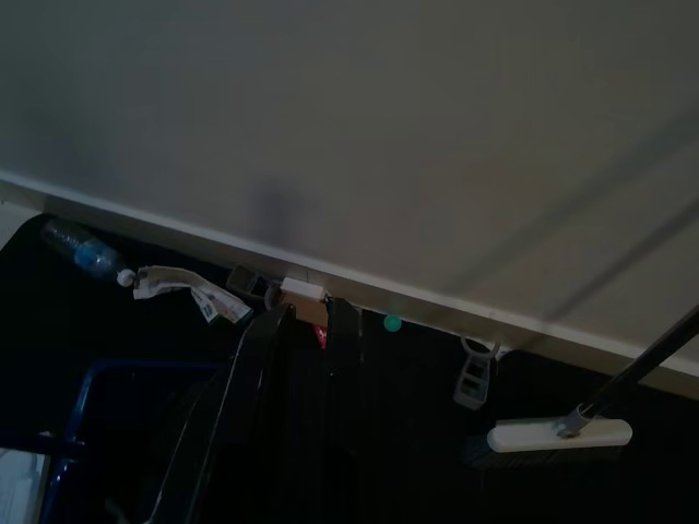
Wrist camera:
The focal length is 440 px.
> Estimate how far from the lens the spot at pixel (397, 96) is. Use a full sentence.
The depth of the spot at pixel (397, 96) is 40.7 cm.
> Estimate how far from the lens the spot at pixel (602, 404) is. Use a full sentence.
The depth of the spot at pixel (602, 404) is 53.3 cm.
> Estimate how far from the lens the broom at (557, 437) is. Use a full sentence.
The depth of the broom at (557, 437) is 57.8 cm.
> Estimate how far from the lens the spot at pixel (675, 194) is. Use a full sentence.
The depth of the spot at pixel (675, 194) is 41.5 cm.
> Estimate how far from the lens the spot at pixel (410, 194) is. Use a full sentence.
The depth of the spot at pixel (410, 194) is 50.3 cm.
